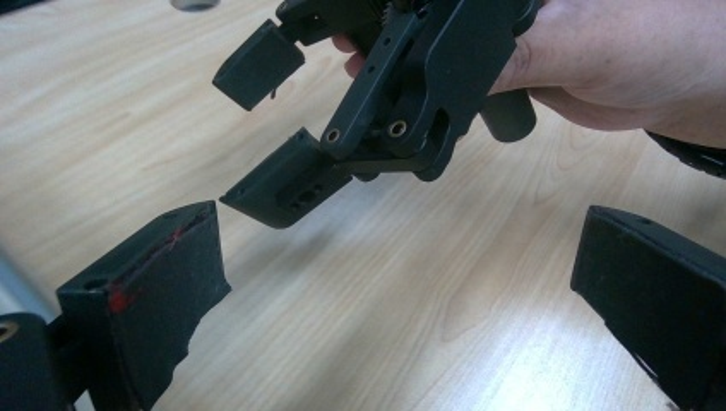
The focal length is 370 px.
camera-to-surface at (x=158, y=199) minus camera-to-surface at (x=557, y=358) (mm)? Approximately 36 millimetres.
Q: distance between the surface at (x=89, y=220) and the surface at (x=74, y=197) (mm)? Approximately 23 millimetres.
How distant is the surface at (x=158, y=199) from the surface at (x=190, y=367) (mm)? Approximately 114 millimetres.
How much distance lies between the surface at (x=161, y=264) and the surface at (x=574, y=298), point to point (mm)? Approximately 241 millimetres.
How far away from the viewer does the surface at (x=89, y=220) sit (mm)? Approximately 234 millimetres.
